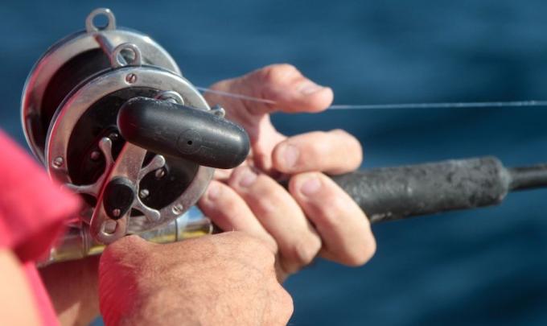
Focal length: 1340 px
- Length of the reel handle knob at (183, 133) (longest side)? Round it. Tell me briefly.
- Probably 6 centimetres.
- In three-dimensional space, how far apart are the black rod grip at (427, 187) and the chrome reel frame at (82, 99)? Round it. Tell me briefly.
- About 24 centimetres, straight-line.
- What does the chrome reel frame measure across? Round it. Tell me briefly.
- Best guess: 11 centimetres.
